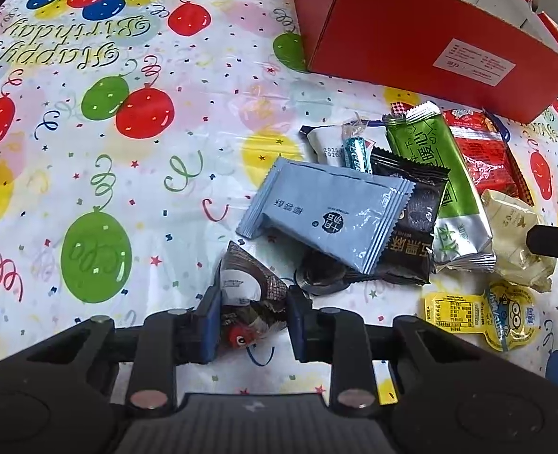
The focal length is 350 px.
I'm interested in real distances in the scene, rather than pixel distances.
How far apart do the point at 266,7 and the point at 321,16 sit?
0.321ft

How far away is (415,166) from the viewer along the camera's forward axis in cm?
20.5

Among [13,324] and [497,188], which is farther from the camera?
[497,188]

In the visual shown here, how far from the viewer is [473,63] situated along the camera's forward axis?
251 mm

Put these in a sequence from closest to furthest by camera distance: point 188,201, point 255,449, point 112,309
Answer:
point 255,449, point 112,309, point 188,201

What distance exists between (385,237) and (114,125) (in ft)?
0.610

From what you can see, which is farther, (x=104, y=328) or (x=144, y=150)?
(x=144, y=150)

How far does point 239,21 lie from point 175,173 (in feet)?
0.559

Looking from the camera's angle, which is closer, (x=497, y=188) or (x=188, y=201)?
(x=188, y=201)

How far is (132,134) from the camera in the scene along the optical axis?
8.48 inches

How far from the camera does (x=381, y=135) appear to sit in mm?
239

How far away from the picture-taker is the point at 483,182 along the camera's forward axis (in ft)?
0.768

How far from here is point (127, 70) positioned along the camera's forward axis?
0.236 metres

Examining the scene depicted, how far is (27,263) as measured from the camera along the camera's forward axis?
17.0cm

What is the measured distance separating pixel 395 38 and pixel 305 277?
0.190 m

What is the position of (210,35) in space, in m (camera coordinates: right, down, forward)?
(-0.056, -0.164, 0.267)

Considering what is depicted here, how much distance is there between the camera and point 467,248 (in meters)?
0.206

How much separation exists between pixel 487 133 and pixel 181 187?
0.807 feet

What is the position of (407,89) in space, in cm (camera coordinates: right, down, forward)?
(11.9, -12.3, 28.9)

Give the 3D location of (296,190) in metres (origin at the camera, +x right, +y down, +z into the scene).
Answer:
(0.010, -0.020, 0.199)

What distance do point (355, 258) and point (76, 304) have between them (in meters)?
0.152

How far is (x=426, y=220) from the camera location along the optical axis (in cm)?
19.9

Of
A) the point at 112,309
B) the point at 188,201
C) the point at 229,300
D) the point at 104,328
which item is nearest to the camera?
the point at 104,328
